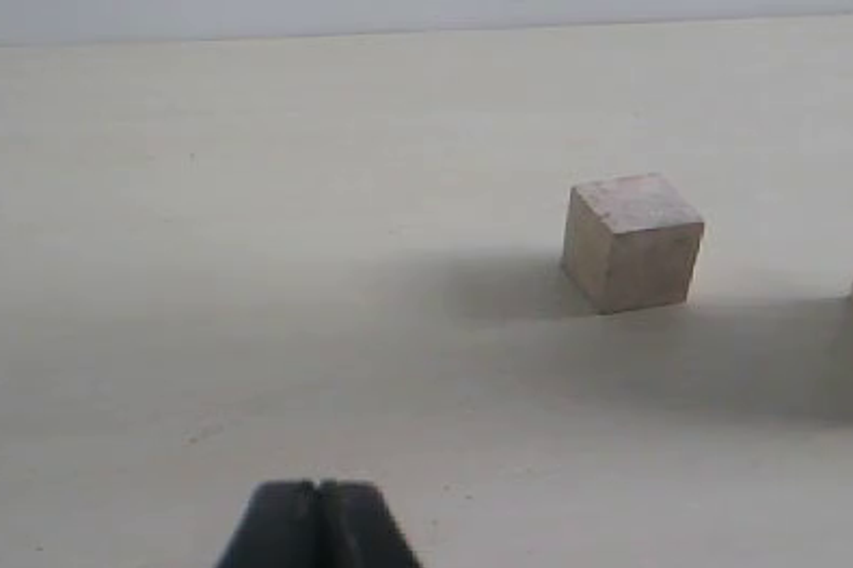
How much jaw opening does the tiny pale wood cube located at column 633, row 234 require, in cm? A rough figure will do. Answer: 5 centimetres
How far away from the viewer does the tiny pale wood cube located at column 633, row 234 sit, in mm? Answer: Its depth is about 416 millimetres.
